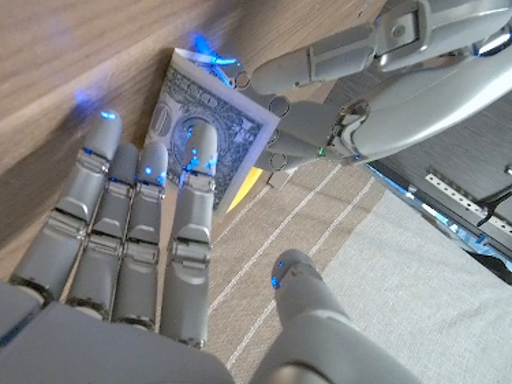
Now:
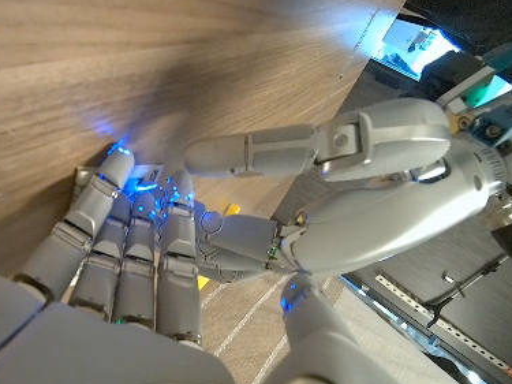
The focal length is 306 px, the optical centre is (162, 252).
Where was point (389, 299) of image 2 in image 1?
[439, 200]
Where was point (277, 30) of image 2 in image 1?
out of view
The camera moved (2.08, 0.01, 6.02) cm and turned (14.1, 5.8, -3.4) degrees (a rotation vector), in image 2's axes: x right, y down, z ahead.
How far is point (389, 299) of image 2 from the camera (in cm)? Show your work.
Match in image 1: (439, 200)
Lens distortion: small
Without the rotation = (439, 200) rotated by (-14.1, -5.8, 3.4) degrees = (386, 291)
Parallax in y = 291 - 299 = -8 px, too small to triangulate
Depth by eye ≈ 217.7 cm
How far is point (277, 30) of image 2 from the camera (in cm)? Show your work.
Match in image 1: out of view, so can't triangulate
Depth by eye ≈ 21.6 cm
